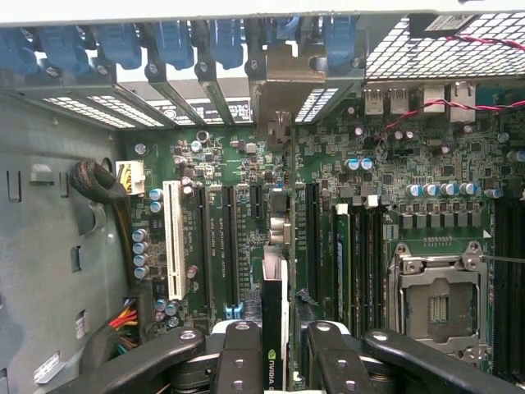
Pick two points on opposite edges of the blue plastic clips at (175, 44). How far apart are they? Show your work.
Physical size ≈ 1.2 cm
Edges: (158, 48), (190, 42)
Apparent size = √((190 − 158)² + (48 − 42)²) = 33 px
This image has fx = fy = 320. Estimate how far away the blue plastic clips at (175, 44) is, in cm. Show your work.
Distance = focal length × physical size ÷ apparent size = 320 × 1.2 ÷ 33 = 11.6 cm
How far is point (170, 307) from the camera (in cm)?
23.8
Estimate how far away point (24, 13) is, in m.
0.088
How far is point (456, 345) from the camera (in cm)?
24.4
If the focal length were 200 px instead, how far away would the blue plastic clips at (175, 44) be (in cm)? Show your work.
Distance = focal length × physical size ÷ apparent size = 200 × 1.2 ÷ 33 = 7.3 cm
